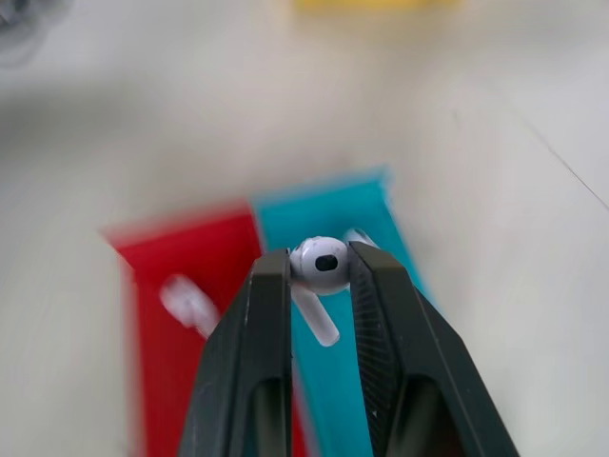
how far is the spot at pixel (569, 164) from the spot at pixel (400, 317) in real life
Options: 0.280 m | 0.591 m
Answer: 0.280 m
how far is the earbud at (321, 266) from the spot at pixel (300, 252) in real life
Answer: 0.007 m.
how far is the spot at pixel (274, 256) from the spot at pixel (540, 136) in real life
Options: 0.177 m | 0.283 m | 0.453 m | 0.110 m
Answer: 0.283 m
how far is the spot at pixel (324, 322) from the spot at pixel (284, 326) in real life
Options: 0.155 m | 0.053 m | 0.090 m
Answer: 0.053 m
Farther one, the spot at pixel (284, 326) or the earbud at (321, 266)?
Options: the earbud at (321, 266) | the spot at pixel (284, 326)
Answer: the earbud at (321, 266)
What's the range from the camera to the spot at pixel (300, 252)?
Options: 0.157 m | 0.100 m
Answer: 0.100 m
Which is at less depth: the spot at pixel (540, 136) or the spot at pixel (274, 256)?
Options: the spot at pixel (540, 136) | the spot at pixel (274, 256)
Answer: the spot at pixel (274, 256)
